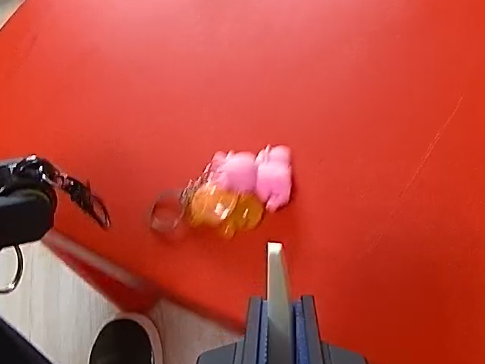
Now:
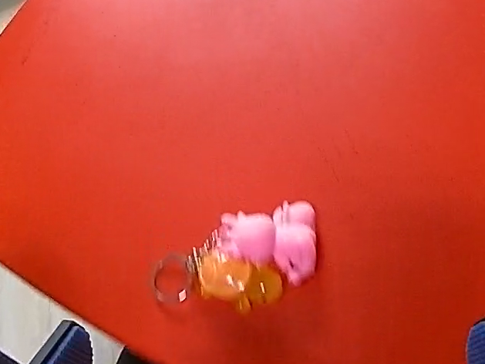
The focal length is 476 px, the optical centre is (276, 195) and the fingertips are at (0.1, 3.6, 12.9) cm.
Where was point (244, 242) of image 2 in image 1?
[232, 175]
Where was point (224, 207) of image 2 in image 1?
[216, 149]
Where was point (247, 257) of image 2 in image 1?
[233, 187]
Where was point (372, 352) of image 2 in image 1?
[338, 268]
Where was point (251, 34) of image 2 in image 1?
[241, 26]
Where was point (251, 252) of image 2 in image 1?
[237, 183]
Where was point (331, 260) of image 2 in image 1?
[304, 195]
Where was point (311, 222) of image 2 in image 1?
[288, 162]
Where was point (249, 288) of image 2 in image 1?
[234, 215]
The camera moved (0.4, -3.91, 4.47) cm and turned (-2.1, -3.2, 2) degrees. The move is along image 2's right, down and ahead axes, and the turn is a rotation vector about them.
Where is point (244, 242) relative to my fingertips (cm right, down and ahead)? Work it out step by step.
Match in image 1: (232, 175)
Lens distortion: small
With the camera's turn undone = (232, 175) rotated by (2.1, 3.2, -2) degrees = (258, 159)
Shift in y = 159 − 242 = -83 px
Pixels from centre = 159 − 195 = -36 px
Depth = (focal length × move down − pixels from centre × move ahead) / shift = (476 × (-3.91) − (-36) × 4.47) / (-83) = (-1861.16 − (-160.92)) / (-83) = -1700.24 / (-83) = 20.5 cm
Right of the camera = (x − centre x) × depth / focal length = (244 − 276) × 20.5 / 476 = -1.4 cm
Down from the camera = (y − centre y) × depth / focal length = (242 − 195) × 20.5 / 476 = 2.0 cm
Offset = (right, down, depth) − fingertips = (-1.4, 2.0, 20.5) − (0.1, 3.6, 12.9) = (-1.5, -1.6, 7.6) cm
Is that point where the fingertips would close? no
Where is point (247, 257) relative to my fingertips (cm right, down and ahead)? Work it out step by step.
Match in image 1: (233, 187)
Lens distortion: small
With the camera's turn undone = (233, 187) rotated by (2.1, 3.2, -2) degrees = (259, 171)
Shift in y = 171 − 257 = -86 px
Pixels from centre = 171 − 195 = -24 px
Depth = (focal length × move down − pixels from centre × move ahead) / shift = (476 × (-3.91) − (-24) × 4.47) / (-86) = (-1861.16 − (-107.28)) / (-86) = -1753.88 / (-86) = 20.4 cm
Right of the camera = (x − centre x) × depth / focal length = (247 − 276) × 20.4 / 476 = -1.2 cm
Down from the camera = (y − centre y) × depth / focal length = (257 − 195) × 20.4 / 476 = 2.7 cm
Offset = (right, down, depth) − fingertips = (-1.2, 2.7, 20.4) − (0.1, 3.6, 12.9) = (-1.3, -0.9, 7.5) cm
Is that point where the fingertips would close? no
